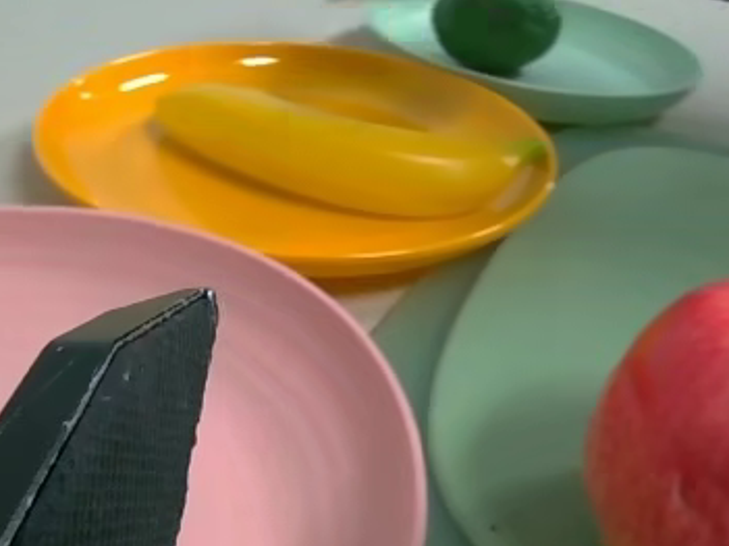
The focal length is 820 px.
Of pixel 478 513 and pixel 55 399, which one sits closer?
pixel 55 399

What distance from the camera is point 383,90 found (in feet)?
1.251

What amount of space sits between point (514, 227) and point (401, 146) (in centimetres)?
5.0

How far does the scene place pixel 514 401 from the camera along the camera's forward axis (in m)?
0.215

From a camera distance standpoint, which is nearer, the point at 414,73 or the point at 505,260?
the point at 505,260

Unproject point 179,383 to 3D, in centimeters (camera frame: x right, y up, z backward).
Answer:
(-2.0, -1.2, -9.2)

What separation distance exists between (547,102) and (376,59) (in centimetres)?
8.4

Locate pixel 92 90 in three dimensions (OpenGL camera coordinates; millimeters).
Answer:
(-108, 73, -331)

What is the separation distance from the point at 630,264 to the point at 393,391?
0.132 metres

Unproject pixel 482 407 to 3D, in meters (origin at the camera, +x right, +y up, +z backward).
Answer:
(0.031, -0.035, -0.213)

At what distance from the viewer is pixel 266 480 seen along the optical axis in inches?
7.20

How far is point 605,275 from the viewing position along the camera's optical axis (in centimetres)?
27.4

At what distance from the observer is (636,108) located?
38.6 centimetres

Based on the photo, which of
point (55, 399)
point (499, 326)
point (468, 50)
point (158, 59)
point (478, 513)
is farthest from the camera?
point (468, 50)

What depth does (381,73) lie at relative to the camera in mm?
386

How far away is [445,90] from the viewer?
371 millimetres

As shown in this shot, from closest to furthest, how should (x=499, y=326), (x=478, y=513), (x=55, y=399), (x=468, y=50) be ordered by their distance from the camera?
(x=55, y=399) < (x=478, y=513) < (x=499, y=326) < (x=468, y=50)

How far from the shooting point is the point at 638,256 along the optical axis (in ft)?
0.940

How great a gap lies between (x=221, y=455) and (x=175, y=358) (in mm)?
103

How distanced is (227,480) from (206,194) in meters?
0.137

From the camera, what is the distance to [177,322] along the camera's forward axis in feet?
0.300

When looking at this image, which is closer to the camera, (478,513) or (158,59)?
(478,513)

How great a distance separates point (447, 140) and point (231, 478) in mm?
161
